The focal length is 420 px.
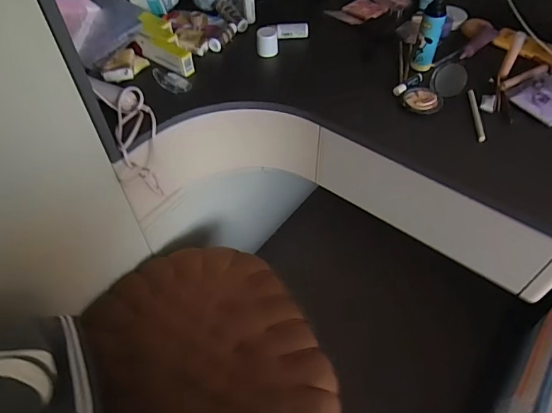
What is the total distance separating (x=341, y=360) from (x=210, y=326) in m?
0.773

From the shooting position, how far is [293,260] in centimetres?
150.5

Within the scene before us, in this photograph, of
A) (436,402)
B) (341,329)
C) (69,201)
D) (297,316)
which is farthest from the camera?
(341,329)

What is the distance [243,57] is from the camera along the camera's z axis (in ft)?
3.014

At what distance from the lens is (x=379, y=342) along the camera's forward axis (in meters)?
1.386

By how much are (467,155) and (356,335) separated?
87.4 centimetres

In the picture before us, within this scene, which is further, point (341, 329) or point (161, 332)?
point (341, 329)

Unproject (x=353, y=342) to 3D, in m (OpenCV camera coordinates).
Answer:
(0.262, 0.462, 1.435)

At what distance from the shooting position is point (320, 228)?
57.56 inches

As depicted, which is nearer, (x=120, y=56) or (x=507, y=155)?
(x=507, y=155)

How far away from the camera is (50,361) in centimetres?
55.4

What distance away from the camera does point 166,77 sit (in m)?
0.809

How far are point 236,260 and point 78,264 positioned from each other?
12.26 inches

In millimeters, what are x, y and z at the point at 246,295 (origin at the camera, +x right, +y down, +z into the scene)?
(-60, 186, 878)

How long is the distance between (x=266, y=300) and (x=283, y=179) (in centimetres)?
50.3

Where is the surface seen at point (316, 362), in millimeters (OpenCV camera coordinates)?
(75, 290, 785)

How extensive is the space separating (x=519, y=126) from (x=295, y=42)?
47.6 centimetres

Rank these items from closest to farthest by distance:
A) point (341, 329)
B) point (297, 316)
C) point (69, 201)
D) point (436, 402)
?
point (69, 201) → point (297, 316) → point (436, 402) → point (341, 329)

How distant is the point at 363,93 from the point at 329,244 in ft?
2.178

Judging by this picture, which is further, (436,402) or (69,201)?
(436,402)

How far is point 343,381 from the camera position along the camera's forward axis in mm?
1474

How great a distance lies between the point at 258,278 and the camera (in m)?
0.898

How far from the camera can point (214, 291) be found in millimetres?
882
